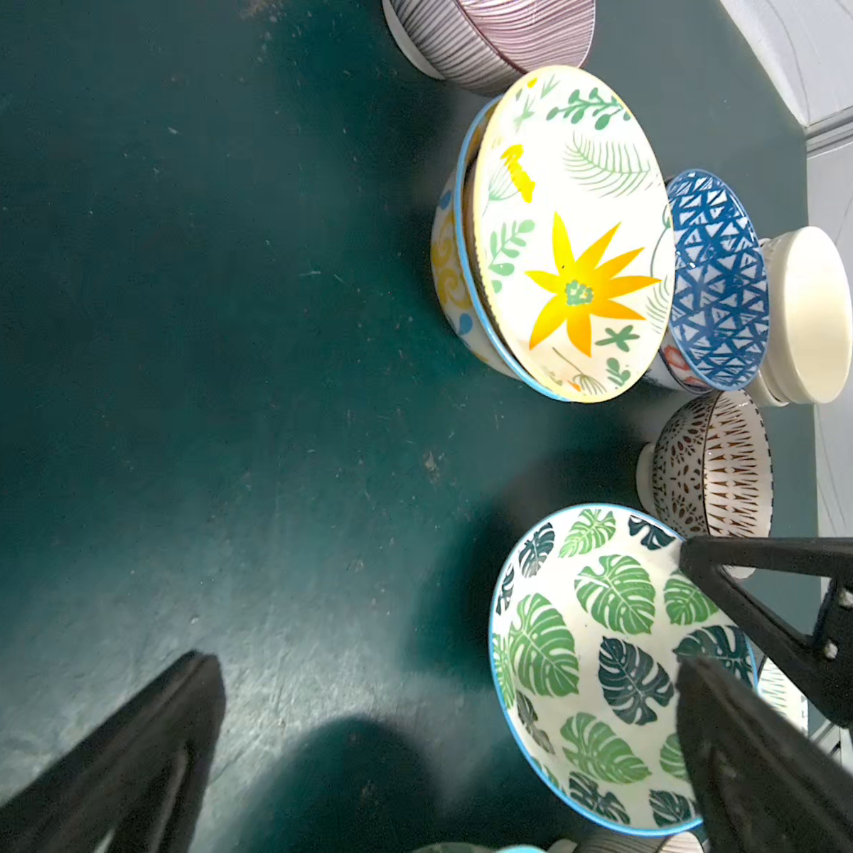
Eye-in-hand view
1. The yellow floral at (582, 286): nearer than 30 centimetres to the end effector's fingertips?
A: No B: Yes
B
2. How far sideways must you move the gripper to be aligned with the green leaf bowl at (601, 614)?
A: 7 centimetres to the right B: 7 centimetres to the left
A
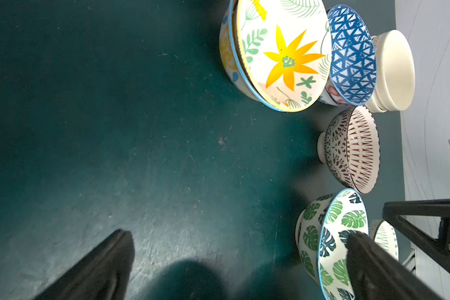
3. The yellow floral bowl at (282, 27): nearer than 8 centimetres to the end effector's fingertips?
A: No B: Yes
A
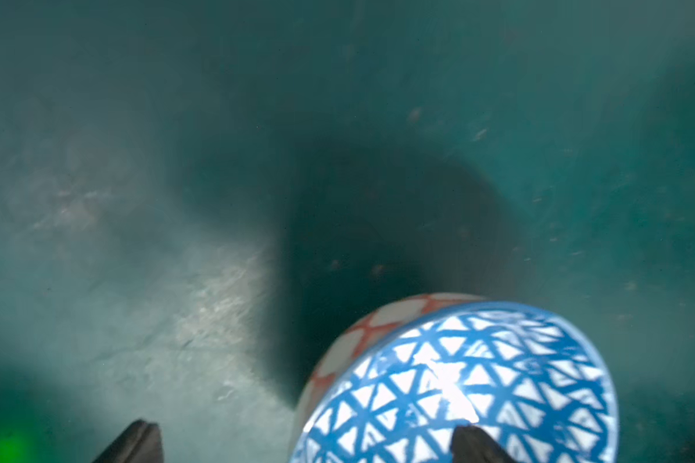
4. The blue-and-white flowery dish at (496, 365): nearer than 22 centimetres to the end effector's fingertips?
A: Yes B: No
A
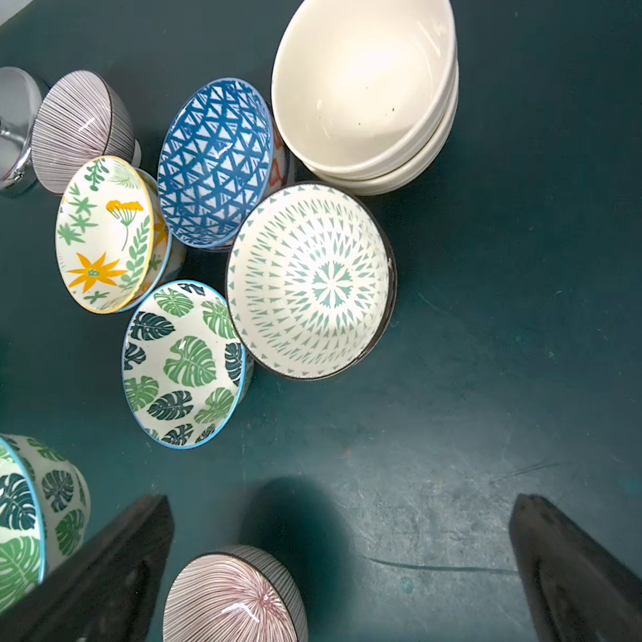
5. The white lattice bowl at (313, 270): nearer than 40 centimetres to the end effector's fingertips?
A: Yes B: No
A
